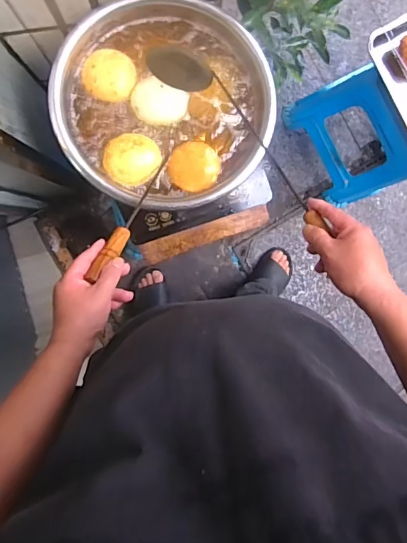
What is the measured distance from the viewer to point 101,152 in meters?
0.72

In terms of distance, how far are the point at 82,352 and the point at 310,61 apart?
1.17m

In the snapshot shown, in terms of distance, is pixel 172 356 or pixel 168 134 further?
pixel 168 134

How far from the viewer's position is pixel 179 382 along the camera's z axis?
32.9cm

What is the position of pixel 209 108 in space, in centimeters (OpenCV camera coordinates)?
(1.3, -28.4, 72.5)

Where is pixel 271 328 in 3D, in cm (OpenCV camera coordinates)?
(5.8, 4.2, 36.7)

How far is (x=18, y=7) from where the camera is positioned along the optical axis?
66.6 cm

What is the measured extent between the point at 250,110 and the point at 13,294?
2.854 ft

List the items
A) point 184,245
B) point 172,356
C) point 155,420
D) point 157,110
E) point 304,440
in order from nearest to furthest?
point 304,440
point 155,420
point 172,356
point 157,110
point 184,245

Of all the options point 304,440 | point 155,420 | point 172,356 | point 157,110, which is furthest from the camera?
point 157,110

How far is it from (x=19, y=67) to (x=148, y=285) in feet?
2.20

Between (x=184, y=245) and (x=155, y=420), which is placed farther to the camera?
(x=184, y=245)

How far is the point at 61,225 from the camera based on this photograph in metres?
1.30

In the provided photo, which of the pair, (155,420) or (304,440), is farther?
(155,420)

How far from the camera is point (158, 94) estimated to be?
0.70 m

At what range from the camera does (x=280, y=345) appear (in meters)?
0.35

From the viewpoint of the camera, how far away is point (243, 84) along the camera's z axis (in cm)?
72.6

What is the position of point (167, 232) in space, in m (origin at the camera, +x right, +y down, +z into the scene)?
(-0.061, -0.080, 0.826)

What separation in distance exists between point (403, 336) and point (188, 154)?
1.474 feet

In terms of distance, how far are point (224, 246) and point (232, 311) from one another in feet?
3.17

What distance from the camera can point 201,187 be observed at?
0.73 metres

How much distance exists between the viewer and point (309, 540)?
0.23m

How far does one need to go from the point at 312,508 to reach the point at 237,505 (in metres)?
0.04
